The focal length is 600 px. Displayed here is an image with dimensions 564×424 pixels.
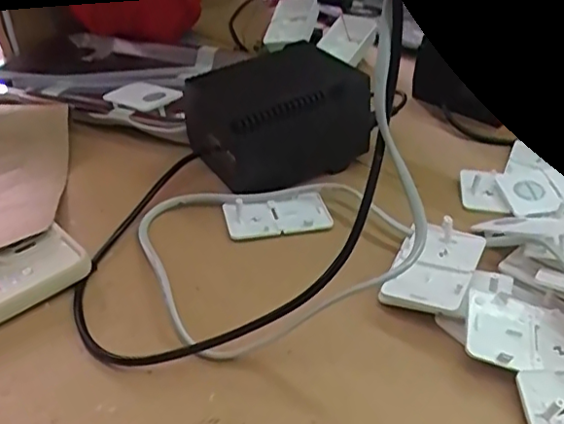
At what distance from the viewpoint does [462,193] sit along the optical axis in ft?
1.769

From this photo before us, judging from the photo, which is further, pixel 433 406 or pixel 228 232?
pixel 228 232

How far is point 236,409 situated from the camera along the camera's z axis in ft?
1.151

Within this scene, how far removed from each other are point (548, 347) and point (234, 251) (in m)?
0.238

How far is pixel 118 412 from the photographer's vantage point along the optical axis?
0.345 metres

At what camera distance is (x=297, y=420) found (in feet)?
1.135

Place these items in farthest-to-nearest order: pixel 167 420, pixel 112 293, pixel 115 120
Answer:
1. pixel 115 120
2. pixel 112 293
3. pixel 167 420

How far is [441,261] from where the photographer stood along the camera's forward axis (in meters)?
0.443

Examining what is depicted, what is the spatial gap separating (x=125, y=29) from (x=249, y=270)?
1.470 feet

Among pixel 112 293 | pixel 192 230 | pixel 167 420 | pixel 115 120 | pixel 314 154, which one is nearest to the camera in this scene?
pixel 167 420

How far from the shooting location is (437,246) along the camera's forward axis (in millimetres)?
447

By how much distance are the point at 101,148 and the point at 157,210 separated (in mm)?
146

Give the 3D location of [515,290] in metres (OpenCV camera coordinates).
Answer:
(0.167, 0.056, 0.425)

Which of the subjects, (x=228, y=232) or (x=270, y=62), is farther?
(x=270, y=62)

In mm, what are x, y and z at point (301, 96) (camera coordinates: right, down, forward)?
(18, -101, 524)

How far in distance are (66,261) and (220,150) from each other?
0.177 metres

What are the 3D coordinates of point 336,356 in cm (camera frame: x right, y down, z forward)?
(3.6, 9.4, 38.9)

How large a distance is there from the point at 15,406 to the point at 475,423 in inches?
10.66

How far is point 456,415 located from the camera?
0.354 metres

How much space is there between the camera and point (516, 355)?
1.199ft

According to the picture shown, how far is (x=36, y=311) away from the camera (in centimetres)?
41.3

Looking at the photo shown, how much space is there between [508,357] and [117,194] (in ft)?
1.218

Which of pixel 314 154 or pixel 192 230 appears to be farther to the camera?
pixel 314 154
